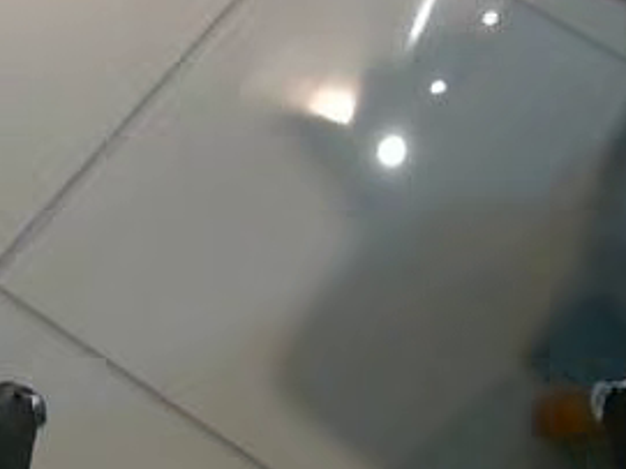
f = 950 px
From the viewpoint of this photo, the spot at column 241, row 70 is 1.002 m away.
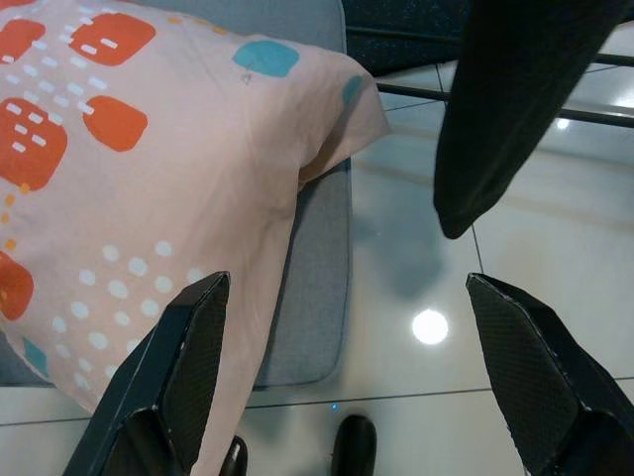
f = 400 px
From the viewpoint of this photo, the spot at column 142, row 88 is 0.343 m away.
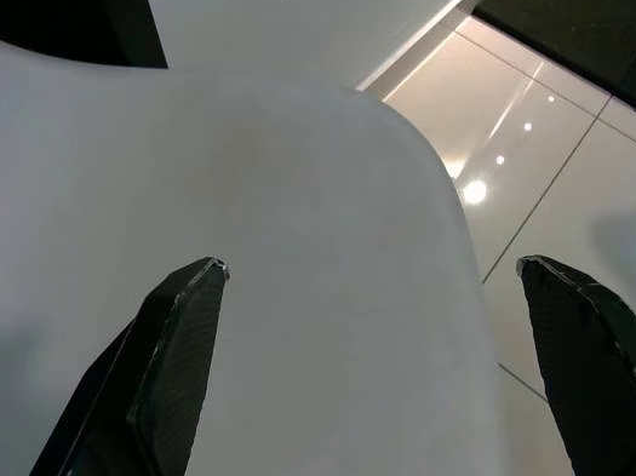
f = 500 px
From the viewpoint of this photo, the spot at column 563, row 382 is 0.087 m away.
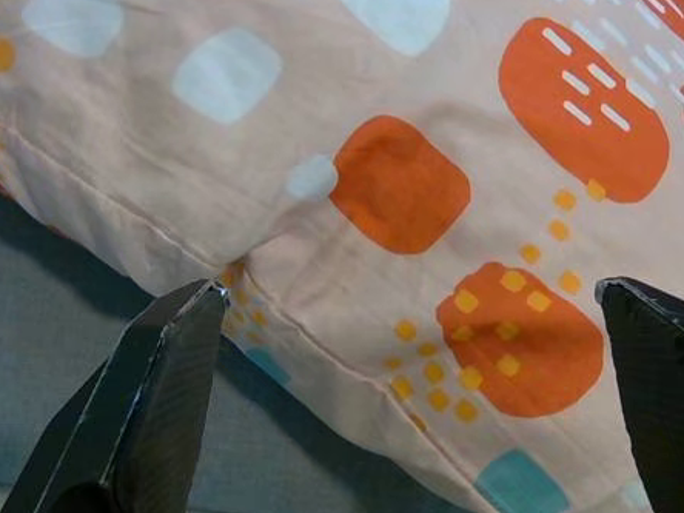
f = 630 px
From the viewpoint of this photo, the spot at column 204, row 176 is 0.275 m away.
